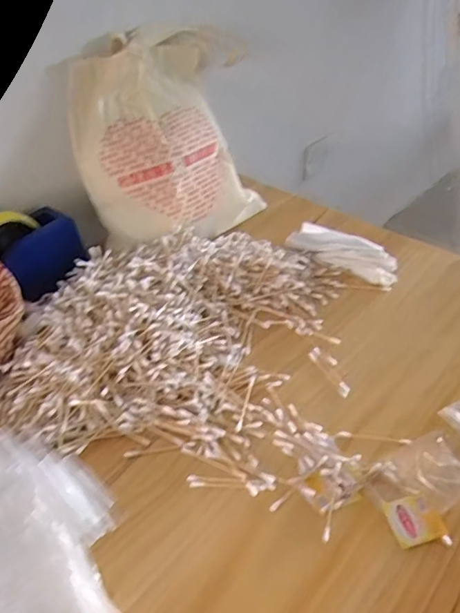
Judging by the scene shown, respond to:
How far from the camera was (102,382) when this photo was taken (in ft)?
1.743

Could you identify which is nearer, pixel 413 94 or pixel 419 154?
pixel 413 94

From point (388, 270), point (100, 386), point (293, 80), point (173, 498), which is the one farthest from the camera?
point (293, 80)

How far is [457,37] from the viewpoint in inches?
42.57

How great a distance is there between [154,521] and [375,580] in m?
0.197

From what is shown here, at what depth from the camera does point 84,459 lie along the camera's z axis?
19.13 inches

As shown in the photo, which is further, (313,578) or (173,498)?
(173,498)

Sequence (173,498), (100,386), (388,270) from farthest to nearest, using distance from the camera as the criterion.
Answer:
(388,270), (100,386), (173,498)

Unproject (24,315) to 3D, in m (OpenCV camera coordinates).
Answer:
(-0.252, 0.011, 0.585)

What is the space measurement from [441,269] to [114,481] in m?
0.497

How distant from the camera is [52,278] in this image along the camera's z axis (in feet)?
2.212

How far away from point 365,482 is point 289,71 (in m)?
1.337

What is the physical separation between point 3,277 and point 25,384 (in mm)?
134

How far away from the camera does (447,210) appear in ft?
5.305

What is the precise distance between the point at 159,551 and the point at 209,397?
0.163 meters

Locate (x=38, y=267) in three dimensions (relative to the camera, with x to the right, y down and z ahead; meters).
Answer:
(-0.268, -0.055, 0.666)

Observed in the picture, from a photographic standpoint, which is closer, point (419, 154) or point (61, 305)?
point (61, 305)

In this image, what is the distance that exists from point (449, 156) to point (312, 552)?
4.770 ft

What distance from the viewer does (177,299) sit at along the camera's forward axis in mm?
595

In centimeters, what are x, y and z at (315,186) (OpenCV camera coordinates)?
(32.1, -45.0, 177.5)

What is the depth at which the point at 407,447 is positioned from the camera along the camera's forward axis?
0.470 meters

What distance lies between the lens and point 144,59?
2.192ft

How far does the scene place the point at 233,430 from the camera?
496 mm
